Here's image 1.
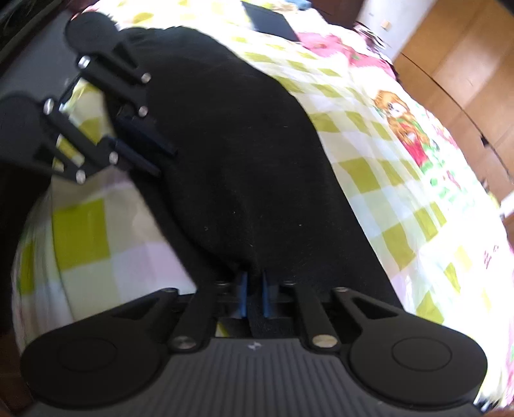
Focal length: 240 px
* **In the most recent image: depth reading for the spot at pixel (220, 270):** 14.6 cm.
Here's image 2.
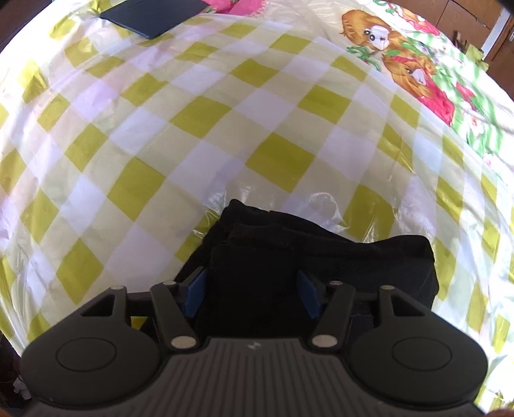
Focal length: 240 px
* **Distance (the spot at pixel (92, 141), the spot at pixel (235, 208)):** 21.4 cm.
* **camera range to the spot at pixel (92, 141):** 24.4 cm.
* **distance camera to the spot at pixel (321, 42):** 33.5 cm.
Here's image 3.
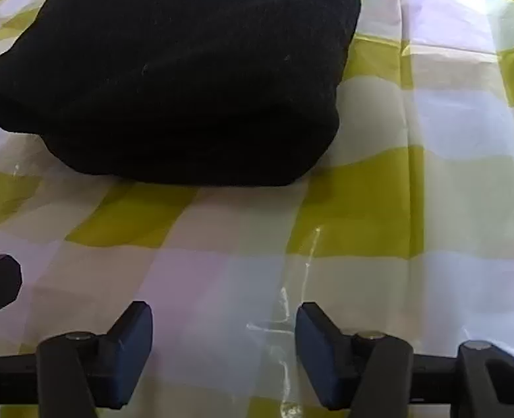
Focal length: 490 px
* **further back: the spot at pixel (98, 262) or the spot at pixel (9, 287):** The spot at pixel (98, 262).
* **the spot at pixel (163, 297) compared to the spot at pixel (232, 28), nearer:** The spot at pixel (163, 297).
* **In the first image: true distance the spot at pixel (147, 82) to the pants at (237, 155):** 9.7 cm.
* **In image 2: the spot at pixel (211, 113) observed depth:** 26.1 cm.
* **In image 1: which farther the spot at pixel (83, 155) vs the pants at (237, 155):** The pants at (237, 155).
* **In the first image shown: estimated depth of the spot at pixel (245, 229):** 15.5 cm.
